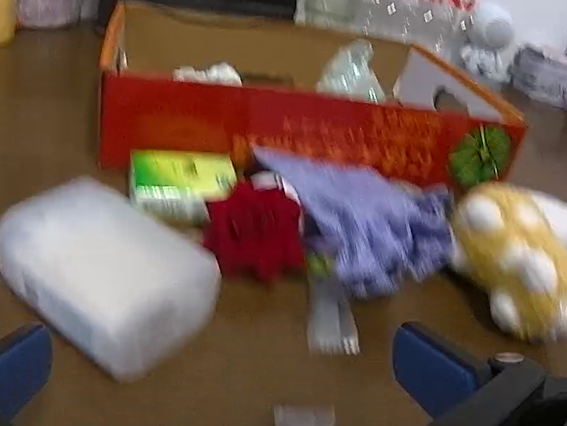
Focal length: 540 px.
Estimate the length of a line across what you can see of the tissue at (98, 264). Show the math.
True size ≈ 10.0 cm
Edge pixels: (21, 202), (189, 337)
Size in pixels = √((189 - 21)² + (337 - 202)²) = 216 px
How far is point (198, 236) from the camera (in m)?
0.312
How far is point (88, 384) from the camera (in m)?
0.208
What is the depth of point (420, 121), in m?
0.365
